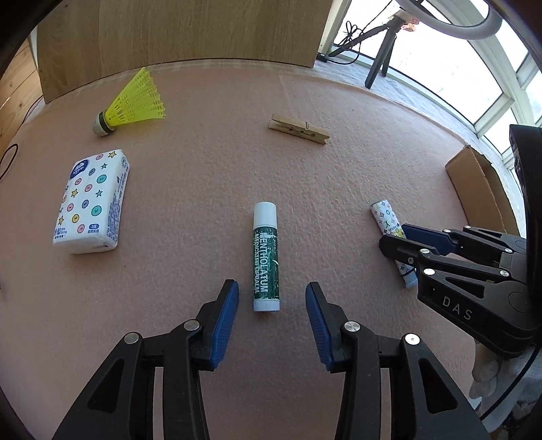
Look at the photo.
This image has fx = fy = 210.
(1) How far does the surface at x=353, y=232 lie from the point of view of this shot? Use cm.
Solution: Roughly 16.1 cm from the viewpoint.
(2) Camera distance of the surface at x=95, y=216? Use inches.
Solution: About 3.8 in.
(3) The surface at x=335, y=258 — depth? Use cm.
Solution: Its depth is about 15.0 cm.
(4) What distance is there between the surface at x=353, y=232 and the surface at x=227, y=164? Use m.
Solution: ~0.117 m
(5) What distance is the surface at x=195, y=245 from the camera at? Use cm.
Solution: It's about 13.3 cm away.
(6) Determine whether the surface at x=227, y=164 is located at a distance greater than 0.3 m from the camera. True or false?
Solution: False
